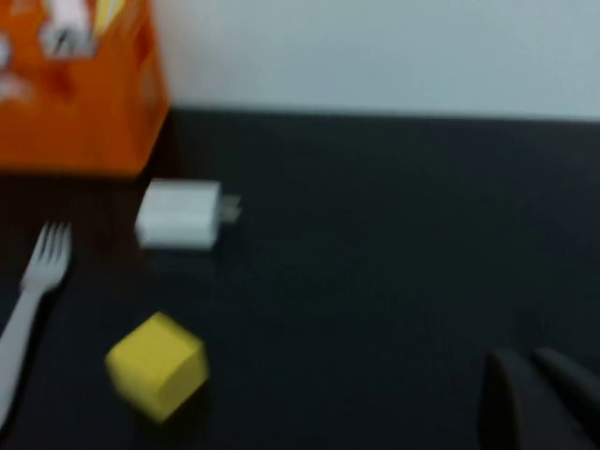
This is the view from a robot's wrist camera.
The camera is 11 in above the tabletop.
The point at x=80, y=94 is 3 in above the tabletop.
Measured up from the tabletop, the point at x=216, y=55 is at 2 in.
